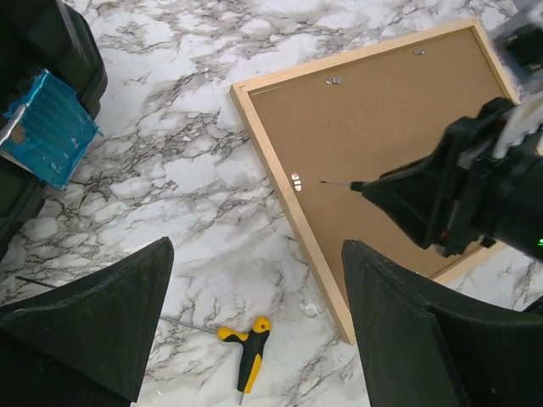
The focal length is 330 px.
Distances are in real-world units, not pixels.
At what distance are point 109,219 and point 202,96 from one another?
179mm

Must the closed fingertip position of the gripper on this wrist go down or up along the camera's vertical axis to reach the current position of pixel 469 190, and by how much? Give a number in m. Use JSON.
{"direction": "up", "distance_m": 0.029}

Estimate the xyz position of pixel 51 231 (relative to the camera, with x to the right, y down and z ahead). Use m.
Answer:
(-0.224, 0.024, 0.331)

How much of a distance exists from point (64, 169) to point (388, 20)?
0.49m

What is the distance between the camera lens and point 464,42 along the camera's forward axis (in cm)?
52.8

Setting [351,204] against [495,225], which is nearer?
[495,225]

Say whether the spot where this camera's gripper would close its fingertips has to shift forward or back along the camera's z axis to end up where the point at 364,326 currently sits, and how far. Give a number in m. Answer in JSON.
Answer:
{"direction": "back", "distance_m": 0.032}

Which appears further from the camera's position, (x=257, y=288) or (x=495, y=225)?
(x=257, y=288)

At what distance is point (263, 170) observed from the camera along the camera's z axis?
405 millimetres

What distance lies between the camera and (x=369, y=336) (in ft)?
0.37

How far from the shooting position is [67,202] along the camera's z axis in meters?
0.34

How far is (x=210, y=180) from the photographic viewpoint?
0.39m

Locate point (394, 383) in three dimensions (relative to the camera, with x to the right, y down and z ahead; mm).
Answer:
(34, 49, 92)

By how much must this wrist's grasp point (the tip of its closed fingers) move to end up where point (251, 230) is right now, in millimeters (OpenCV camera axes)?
(-19, 8, 239)

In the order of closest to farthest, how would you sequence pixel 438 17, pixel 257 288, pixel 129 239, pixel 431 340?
pixel 431 340 → pixel 129 239 → pixel 257 288 → pixel 438 17

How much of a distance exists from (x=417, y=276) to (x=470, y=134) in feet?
0.43

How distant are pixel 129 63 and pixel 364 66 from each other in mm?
307

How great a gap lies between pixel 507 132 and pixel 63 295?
217 millimetres

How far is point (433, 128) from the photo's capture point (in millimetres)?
477

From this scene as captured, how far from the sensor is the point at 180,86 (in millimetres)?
395

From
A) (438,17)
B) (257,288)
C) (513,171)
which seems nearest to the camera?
(513,171)

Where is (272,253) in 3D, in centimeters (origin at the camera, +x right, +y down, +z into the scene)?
(-0.1, 5.4, 39.0)

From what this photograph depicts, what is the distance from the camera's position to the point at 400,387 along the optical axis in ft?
0.29

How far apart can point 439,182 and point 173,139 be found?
28.3cm

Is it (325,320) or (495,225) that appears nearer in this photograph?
(495,225)

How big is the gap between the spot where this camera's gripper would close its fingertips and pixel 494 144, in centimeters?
15.0

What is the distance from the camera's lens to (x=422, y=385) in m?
0.07
